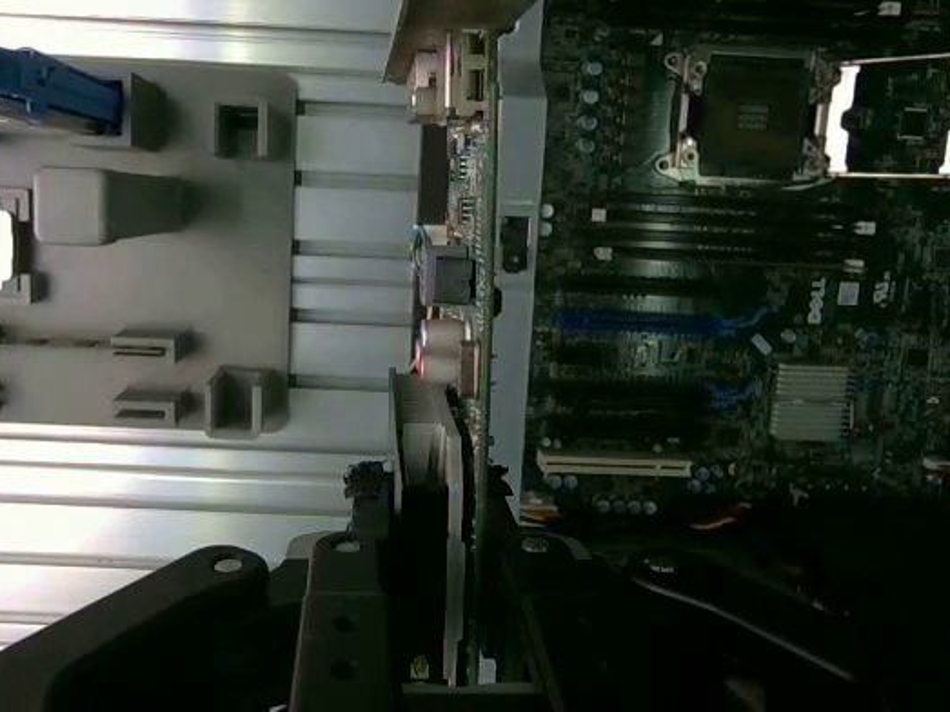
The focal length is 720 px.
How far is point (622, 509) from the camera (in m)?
0.412
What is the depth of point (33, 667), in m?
0.076
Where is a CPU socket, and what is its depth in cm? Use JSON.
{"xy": [749, 113], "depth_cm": 38.9}
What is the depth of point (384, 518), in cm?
12.1
